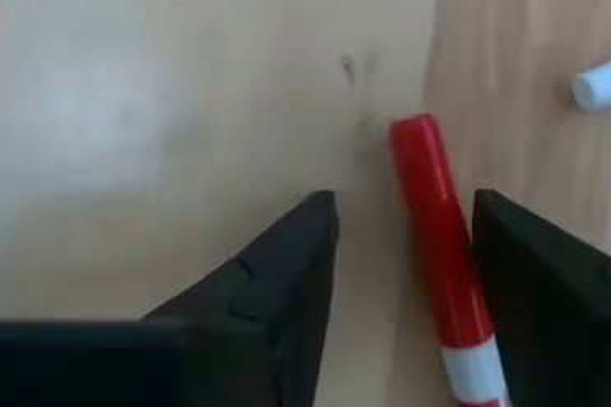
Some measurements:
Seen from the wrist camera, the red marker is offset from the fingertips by 0.4 inches right.
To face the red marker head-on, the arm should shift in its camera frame down.
